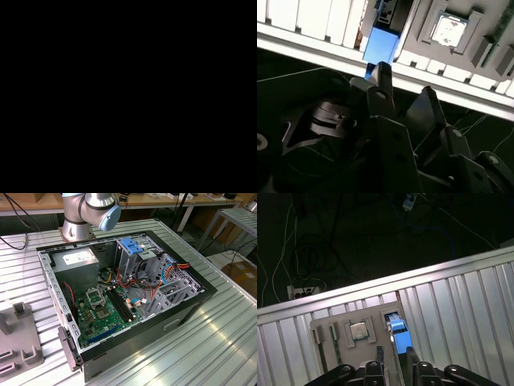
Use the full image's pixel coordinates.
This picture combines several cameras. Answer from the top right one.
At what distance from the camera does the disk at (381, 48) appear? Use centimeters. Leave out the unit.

19.1

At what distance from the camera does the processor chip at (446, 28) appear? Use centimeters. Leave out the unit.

32.0

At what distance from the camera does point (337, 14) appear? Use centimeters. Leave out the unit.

33.7

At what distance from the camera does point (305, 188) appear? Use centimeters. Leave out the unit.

6.7

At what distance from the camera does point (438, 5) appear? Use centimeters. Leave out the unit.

30.9

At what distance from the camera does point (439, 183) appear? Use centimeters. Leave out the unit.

9.0

